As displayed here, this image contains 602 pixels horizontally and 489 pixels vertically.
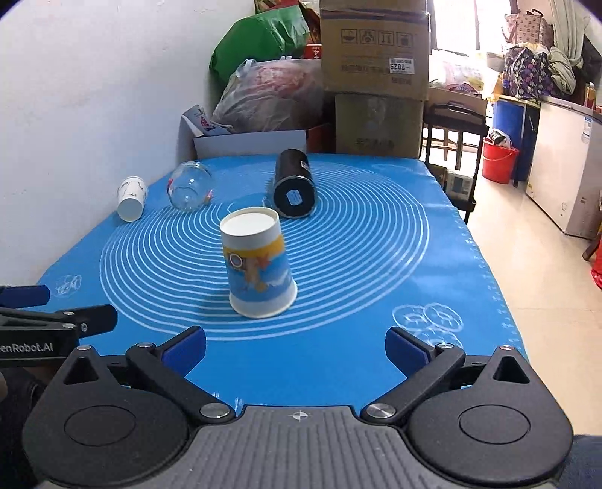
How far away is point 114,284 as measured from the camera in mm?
312

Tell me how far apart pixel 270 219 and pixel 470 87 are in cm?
79.9

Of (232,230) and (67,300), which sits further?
(67,300)

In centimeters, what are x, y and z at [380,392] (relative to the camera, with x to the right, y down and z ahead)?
(5.9, 9.6, 19.1)

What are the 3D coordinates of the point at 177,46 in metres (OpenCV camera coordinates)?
(-0.380, -0.664, 0.595)

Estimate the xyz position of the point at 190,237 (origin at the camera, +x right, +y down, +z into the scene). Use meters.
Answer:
(-0.165, -0.041, 0.394)

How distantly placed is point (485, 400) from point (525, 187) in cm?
260.0

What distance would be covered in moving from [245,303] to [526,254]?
1.43 m

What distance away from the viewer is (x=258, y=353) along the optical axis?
22.7cm

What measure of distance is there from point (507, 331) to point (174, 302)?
34.7cm

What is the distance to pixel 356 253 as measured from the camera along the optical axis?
0.34 metres

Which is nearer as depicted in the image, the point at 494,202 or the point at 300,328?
the point at 300,328

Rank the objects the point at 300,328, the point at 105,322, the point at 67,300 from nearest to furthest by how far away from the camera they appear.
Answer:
1. the point at 105,322
2. the point at 300,328
3. the point at 67,300

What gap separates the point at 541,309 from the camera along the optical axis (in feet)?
2.60

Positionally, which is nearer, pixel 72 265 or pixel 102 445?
pixel 102 445

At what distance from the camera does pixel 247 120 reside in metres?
0.73

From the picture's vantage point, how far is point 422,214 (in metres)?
0.41

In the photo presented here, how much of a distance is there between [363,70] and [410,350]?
664 millimetres

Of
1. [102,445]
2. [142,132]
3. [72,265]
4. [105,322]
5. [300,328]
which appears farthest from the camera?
[142,132]

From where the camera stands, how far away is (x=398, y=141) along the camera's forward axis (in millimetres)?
692

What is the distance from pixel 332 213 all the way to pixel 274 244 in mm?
213

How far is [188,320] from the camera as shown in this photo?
0.26 metres

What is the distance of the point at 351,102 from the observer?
2.195ft
